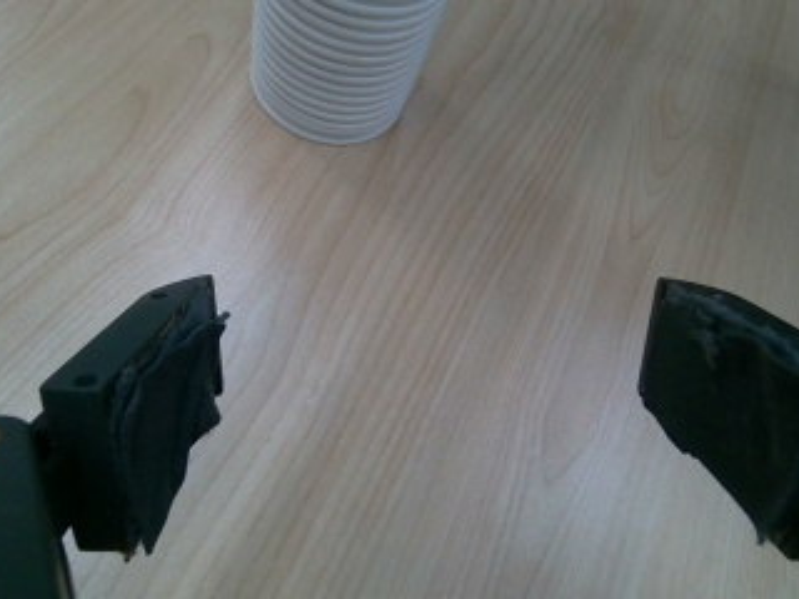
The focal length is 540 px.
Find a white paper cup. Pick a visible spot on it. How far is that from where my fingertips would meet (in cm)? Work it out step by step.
Where the fingertips would meet: pixel (425, 309), depth ≈ 11.2 cm
White paper cup: pixel (338, 48), depth ≈ 19.2 cm
Forward = object depth − fingertip depth = 19.2 − 11.2 = 8.0 cm
Right of the fingertips ≈ -2.4 cm
Down from the fingertips ≈ -9.1 cm
Straight-line distance = √(forward² + right² + down²) = √(8.0² + (-2.4)² + (-9.1)²) = 12.4 cm
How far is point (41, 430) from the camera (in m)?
0.069
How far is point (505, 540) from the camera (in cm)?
19.4
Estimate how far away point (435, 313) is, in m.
0.222
